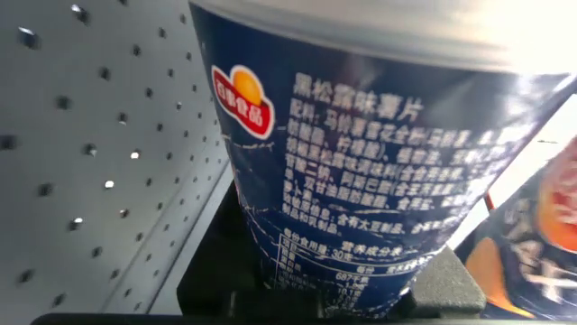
If you measured straight from pixel x=199, y=228 to pixel x=187, y=241 with a ruler, what would you get (centimeters)? Just the number. 1.9
Distance between pixel x=193, y=227 and pixel x=155, y=297 please
Report lengths in centimeters. Just the number. 6.1
What distance is pixel x=193, y=227 from the camera at (centimeters)? Just the number. 25.6
So how far away from us is pixel x=155, y=297 in this picture (centimeters)? Just the number. 21.8
Checking: how far is pixel x=187, y=241 from my camera right now (centimeters)? Just the number. 24.8
Depth reading at pixel x=199, y=228 (centimeters)? Just the number. 26.5
